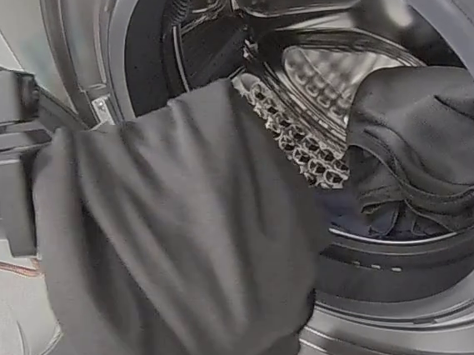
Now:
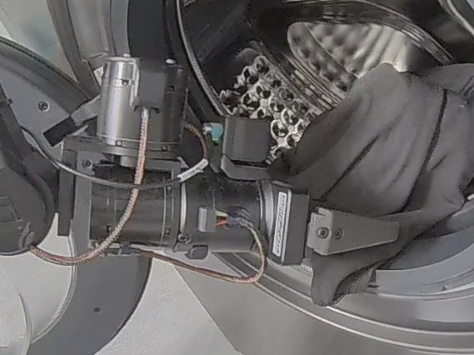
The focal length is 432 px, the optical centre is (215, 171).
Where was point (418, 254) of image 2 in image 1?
[408, 287]
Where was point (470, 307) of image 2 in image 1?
[461, 339]
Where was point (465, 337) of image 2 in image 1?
out of view
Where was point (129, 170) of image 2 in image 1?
moved
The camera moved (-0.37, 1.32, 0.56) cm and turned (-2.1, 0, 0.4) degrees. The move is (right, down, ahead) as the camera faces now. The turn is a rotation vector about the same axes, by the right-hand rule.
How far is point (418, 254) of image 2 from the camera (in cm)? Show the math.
In image 1: (408, 287)
Lens distortion: too large to triangulate
Estimated depth ≈ 30.9 cm
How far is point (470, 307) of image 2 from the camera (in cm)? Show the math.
In image 1: (461, 339)
Lens distortion: too large to triangulate
Estimated depth ≈ 27.5 cm
